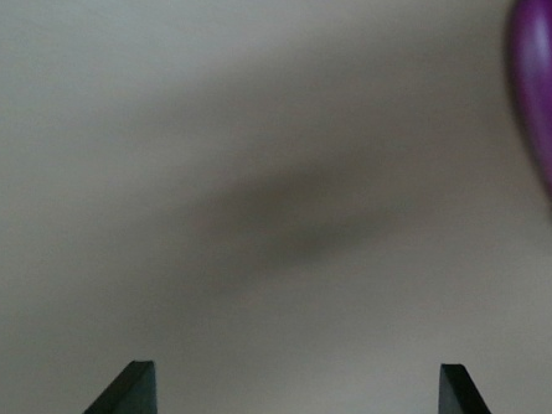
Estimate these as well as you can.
- TCP delta to the eggplant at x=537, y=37: right by 15.4 centimeters, up by 15.4 centimeters, forward by 18.2 centimeters
